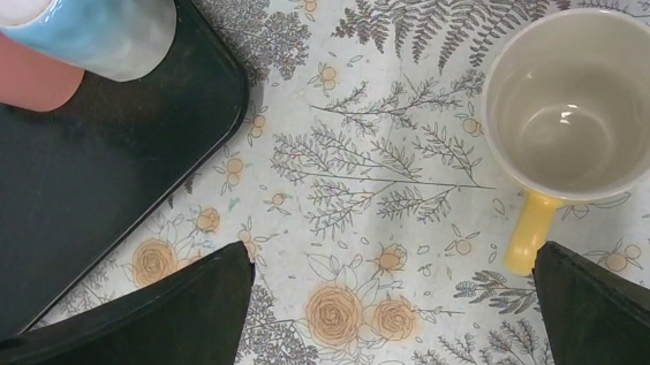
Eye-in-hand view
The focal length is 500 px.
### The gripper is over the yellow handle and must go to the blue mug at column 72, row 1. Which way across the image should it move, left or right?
left

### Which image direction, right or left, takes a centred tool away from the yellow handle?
left

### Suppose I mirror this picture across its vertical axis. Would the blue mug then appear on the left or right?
right

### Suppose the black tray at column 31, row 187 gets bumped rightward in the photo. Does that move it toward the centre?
yes

